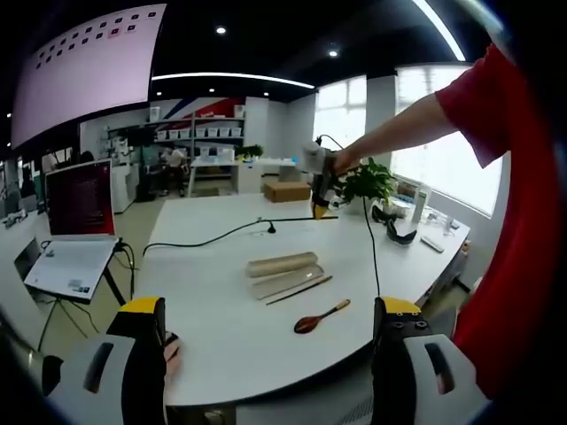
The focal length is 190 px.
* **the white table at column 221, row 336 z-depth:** 0.34 m
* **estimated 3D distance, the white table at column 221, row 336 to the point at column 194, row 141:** 6.12 m
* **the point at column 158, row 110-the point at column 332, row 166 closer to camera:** The point at column 332, row 166
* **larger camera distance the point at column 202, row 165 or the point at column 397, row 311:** The point at column 202, row 165
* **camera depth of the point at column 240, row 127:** 5.72 m
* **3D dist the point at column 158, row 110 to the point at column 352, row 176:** 6.35 m
